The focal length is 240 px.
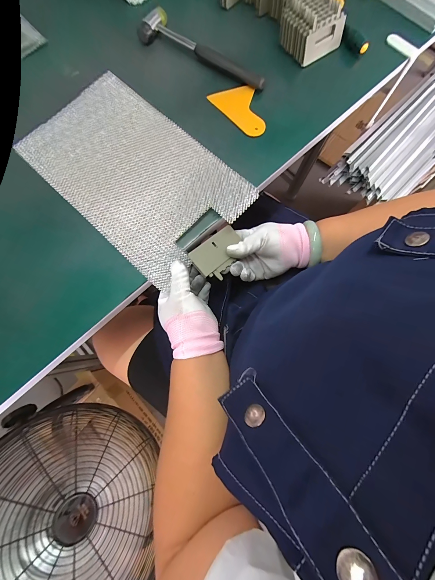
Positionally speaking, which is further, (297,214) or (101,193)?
(297,214)

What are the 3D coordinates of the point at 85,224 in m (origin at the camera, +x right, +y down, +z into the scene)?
(-0.191, -0.094, 0.353)

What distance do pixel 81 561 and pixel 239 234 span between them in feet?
2.300

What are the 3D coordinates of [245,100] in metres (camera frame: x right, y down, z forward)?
(0.045, -0.308, 0.398)

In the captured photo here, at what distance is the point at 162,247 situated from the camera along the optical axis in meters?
0.348

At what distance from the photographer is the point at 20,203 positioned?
36.7cm

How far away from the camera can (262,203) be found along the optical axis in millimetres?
497

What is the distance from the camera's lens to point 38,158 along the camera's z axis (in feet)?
1.240

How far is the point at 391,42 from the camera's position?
429 mm

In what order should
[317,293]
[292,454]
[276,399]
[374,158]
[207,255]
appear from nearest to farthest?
[292,454] → [276,399] → [317,293] → [207,255] → [374,158]

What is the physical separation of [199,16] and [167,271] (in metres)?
0.487

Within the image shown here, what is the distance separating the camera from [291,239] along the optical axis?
344 millimetres

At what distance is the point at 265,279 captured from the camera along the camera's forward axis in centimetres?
39.2

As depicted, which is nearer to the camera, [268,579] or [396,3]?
[268,579]

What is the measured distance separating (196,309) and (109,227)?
18.0cm

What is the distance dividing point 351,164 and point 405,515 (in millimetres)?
618

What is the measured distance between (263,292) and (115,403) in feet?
2.446

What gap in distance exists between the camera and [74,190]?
368 millimetres

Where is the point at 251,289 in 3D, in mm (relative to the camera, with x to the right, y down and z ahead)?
(55, -1, 394)

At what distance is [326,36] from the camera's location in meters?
0.402

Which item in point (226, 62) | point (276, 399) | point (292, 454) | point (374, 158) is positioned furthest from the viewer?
point (374, 158)

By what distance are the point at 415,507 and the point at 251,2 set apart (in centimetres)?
70.2
